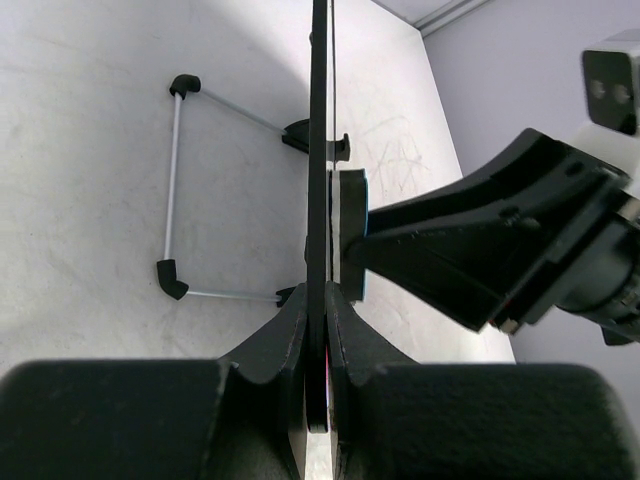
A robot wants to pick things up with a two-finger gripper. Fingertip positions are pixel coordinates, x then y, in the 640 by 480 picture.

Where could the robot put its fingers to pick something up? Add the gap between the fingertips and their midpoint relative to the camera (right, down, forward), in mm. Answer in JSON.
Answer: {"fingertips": [[161, 98], [200, 76]], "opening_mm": 46, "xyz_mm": [-98, -112, 273]}

